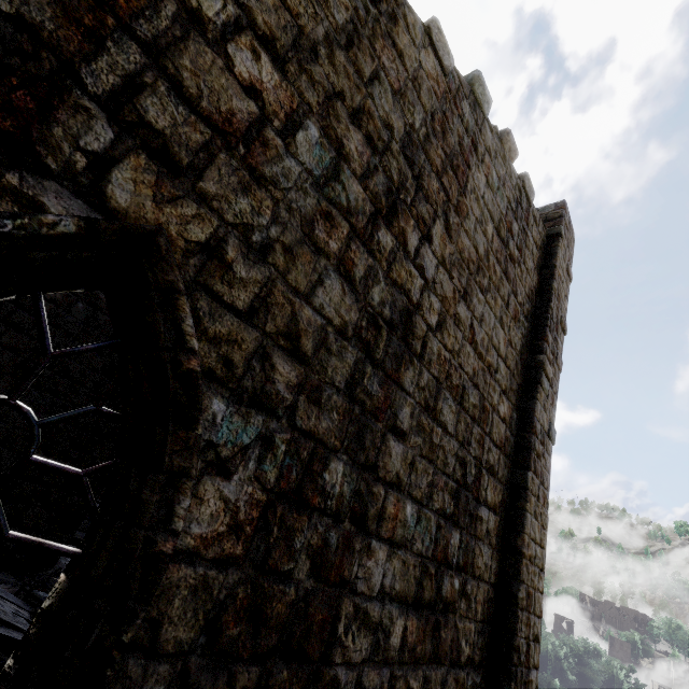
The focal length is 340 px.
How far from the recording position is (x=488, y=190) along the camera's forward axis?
5.88 m

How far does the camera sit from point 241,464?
2328 millimetres

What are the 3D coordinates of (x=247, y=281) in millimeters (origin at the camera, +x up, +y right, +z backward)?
(444, -687, -2430)

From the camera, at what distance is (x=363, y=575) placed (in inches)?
121

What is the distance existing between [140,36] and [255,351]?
1956 mm

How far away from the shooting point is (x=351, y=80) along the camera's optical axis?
3357 mm

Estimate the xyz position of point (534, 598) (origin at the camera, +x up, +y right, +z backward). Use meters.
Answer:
(-4.02, 3.02, -5.47)

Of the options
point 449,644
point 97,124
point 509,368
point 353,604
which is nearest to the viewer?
point 97,124

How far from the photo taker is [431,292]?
4.35 m

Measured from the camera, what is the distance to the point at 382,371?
3.50 m

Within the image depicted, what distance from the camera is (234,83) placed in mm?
2408

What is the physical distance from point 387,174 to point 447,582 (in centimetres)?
478

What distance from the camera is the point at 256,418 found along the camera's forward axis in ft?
7.98

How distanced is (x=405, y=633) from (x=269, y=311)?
348cm

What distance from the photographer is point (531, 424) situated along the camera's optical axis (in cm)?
622

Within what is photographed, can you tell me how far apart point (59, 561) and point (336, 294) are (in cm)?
1140

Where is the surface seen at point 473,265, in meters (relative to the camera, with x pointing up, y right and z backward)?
(1.22, 1.98, -5.30)

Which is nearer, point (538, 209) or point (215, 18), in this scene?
point (215, 18)

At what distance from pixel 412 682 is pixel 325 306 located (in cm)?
388

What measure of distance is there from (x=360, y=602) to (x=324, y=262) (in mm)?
2998

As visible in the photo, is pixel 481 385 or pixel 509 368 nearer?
pixel 481 385

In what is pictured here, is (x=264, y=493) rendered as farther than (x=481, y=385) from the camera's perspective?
No

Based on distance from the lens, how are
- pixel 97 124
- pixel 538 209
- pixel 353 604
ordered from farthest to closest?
pixel 538 209
pixel 353 604
pixel 97 124
